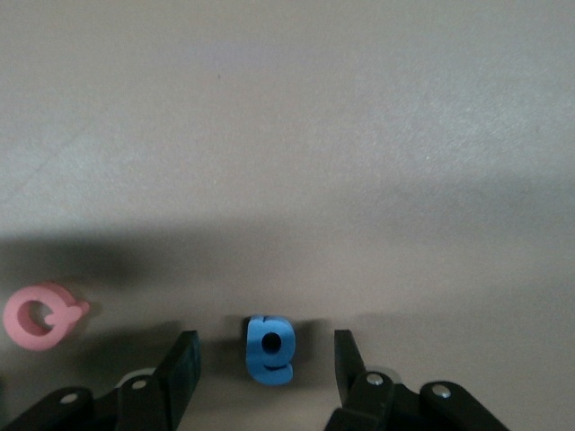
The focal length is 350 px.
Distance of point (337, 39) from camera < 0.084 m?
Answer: nope
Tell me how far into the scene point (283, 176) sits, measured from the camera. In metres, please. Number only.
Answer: 0.171
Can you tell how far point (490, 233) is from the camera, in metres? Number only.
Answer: 0.171
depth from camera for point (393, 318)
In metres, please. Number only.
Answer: 0.175
